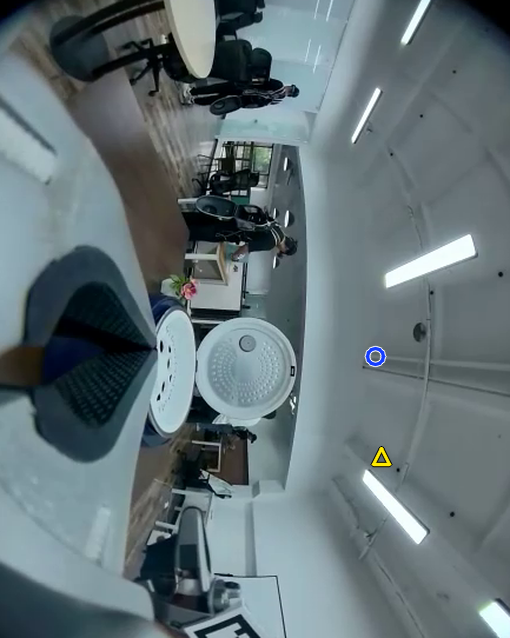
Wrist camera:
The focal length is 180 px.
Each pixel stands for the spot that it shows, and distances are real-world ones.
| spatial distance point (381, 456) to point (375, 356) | 1.67m |
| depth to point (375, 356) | 2.73m |
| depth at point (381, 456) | 1.99m |
